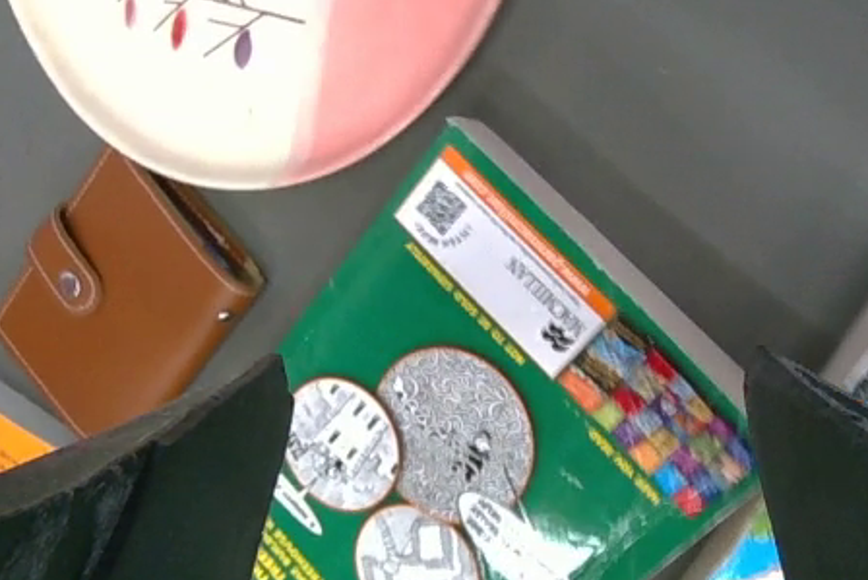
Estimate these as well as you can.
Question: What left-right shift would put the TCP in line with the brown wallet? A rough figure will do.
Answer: 0.15 m left.

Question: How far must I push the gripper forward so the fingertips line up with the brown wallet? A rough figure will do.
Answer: Approximately 0.09 m.

